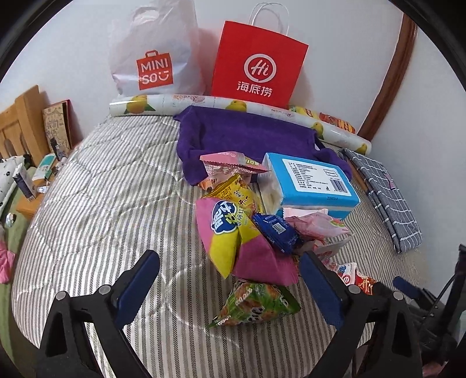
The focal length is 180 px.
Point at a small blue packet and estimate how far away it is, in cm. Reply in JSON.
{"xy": [277, 233], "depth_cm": 17.1}
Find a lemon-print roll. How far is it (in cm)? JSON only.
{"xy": [204, 102], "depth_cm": 37.5}
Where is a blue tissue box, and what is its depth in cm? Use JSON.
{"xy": [312, 183], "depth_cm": 22.6}
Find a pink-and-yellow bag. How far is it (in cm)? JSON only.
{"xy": [230, 233], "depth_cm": 15.6}
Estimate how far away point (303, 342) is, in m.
0.141
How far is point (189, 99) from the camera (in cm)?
36.6
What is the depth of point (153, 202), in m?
0.226
